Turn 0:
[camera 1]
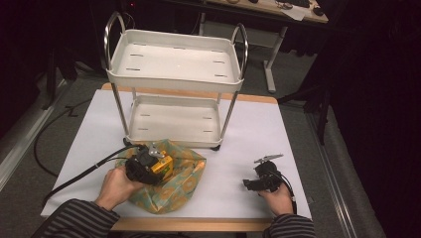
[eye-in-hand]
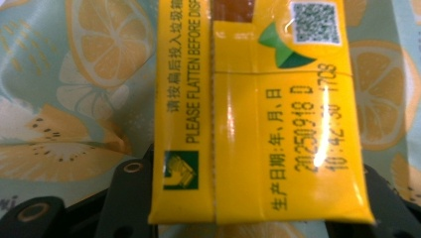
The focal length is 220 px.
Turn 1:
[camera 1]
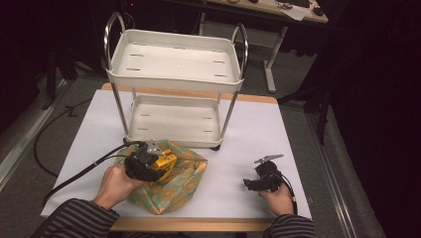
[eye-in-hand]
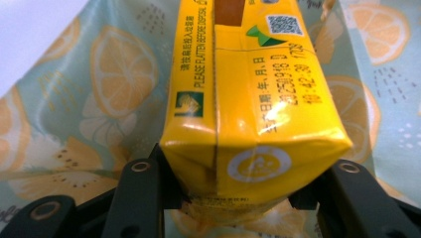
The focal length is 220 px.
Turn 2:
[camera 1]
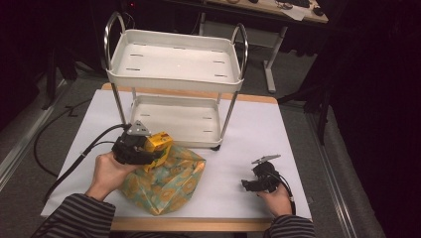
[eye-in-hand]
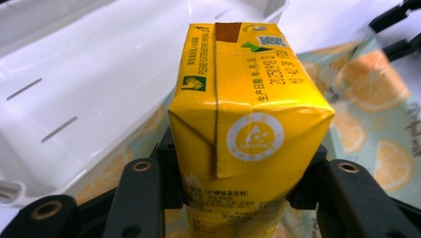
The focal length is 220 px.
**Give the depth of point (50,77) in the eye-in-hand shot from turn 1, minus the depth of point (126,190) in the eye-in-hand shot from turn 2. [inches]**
1.1 inches.

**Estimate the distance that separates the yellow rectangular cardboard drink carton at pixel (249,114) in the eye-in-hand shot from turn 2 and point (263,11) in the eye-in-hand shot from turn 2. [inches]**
10.8 inches.

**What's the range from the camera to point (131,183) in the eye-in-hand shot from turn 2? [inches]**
2.5 inches.

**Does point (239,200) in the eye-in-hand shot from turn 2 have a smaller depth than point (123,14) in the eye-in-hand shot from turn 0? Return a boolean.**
True

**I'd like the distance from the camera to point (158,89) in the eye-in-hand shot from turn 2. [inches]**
9.1 inches.

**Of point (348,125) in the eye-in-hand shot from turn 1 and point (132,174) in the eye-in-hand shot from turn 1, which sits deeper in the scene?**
Point (348,125) in the eye-in-hand shot from turn 1.

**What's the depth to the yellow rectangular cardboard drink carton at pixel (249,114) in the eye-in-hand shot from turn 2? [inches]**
2.1 inches.

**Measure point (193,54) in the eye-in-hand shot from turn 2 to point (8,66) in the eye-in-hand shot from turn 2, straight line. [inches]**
10.4 inches.

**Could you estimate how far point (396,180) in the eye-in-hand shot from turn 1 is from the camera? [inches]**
3.3 inches.

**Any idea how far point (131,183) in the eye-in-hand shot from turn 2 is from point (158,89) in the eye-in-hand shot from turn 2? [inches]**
6.9 inches.

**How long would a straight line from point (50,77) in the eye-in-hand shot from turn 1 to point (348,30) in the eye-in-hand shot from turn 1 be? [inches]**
5.2 inches.

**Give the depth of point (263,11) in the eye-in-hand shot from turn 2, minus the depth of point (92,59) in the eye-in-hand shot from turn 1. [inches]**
7.2 inches.

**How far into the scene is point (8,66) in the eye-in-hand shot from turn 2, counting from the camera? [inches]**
9.0 inches.

